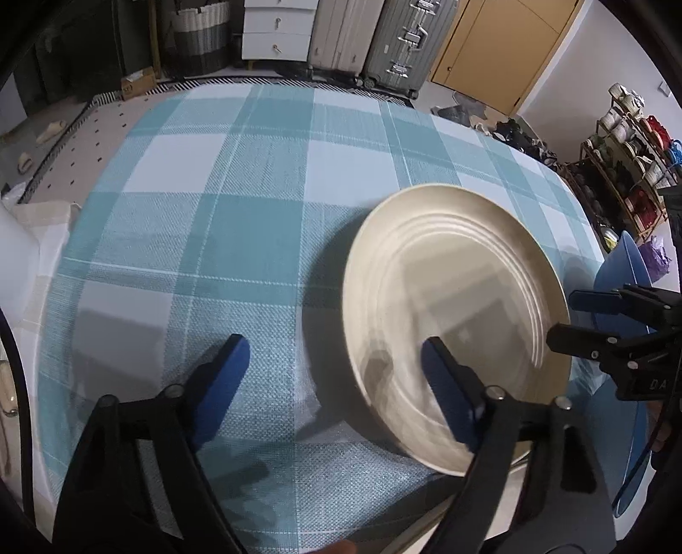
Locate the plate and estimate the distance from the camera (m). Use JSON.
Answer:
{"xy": [456, 315], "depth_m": 0.168}

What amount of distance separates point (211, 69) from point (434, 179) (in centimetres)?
176.7

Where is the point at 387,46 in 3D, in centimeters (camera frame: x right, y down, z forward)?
(32.5, -131.3, 111.6)

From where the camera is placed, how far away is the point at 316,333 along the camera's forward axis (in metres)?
0.148

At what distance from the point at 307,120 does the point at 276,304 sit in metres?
0.195

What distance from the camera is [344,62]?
4.082ft

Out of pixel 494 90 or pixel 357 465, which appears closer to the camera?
pixel 357 465

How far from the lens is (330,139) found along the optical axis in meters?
0.230

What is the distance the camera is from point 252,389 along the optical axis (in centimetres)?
12.6

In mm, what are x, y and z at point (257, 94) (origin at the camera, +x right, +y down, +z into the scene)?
(-90, -204, 251)

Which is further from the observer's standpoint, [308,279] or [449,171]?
[449,171]

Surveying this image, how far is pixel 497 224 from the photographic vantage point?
200mm

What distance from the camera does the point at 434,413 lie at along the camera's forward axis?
13.4cm

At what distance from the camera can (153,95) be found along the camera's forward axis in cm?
106.5

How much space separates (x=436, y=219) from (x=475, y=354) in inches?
4.14

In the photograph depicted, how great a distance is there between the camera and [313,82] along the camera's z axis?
1.326 metres

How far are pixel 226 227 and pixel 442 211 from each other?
0.160m

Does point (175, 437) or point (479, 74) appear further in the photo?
point (479, 74)

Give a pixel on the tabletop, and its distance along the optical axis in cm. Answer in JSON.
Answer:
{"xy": [239, 205], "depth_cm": 17.7}
